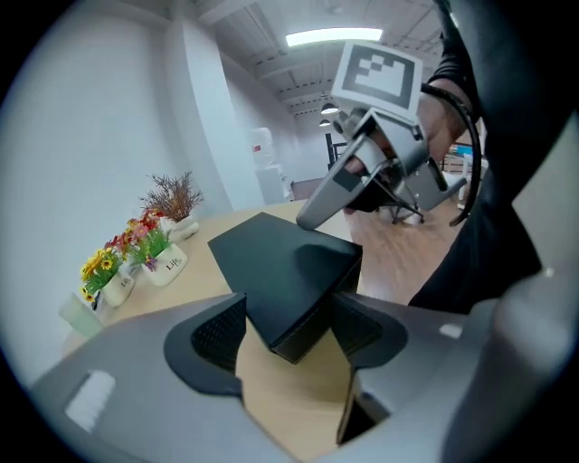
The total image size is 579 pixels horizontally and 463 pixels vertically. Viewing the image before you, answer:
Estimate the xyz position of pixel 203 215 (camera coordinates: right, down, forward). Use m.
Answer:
(-0.750, -0.125, 1.056)

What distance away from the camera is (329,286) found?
3.76 inches

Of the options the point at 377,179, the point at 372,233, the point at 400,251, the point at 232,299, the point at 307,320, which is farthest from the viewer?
the point at 372,233

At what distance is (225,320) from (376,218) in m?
2.134

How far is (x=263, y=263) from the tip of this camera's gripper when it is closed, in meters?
0.041

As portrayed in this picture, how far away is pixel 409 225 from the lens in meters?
1.443

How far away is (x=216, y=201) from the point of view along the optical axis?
1065 millimetres

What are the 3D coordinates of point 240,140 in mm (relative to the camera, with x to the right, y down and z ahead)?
(-517, -927, 1216)

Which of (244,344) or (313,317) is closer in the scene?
(313,317)

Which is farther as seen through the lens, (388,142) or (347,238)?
(347,238)

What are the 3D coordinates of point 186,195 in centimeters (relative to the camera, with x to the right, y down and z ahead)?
(-44.2, -14.7, 49.3)

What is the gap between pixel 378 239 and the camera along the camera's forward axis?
1398 millimetres

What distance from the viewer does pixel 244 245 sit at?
0.471 ft

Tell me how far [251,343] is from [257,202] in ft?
4.680

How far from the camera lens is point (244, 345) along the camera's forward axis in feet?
0.490

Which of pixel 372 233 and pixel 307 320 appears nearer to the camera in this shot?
pixel 307 320

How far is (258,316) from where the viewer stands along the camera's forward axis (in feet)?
0.289

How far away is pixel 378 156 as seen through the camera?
0.092 metres

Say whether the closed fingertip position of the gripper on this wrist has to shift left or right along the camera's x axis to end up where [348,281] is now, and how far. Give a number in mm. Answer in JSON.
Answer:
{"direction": "right", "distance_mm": 41}

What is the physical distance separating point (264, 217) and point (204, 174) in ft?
3.595

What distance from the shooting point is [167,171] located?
738mm

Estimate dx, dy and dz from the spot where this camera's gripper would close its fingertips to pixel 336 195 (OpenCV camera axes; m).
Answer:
(0.035, -0.086, 0.012)

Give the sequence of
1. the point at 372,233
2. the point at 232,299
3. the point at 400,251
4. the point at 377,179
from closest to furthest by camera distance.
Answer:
the point at 232,299
the point at 377,179
the point at 400,251
the point at 372,233

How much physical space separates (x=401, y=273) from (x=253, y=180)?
170.9 cm

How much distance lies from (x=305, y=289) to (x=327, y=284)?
0.017 meters

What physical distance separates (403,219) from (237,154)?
2209 millimetres

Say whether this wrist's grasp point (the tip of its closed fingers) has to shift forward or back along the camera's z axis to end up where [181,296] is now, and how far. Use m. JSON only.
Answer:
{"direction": "forward", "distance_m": 0.133}
